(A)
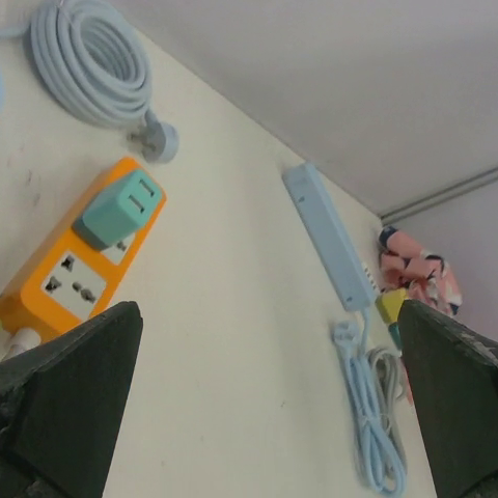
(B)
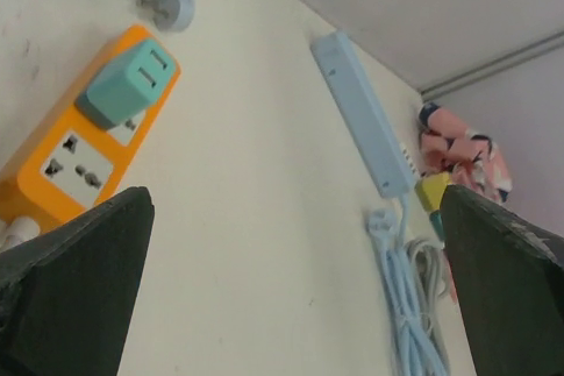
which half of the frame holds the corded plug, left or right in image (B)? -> Left
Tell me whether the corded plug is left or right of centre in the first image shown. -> Left
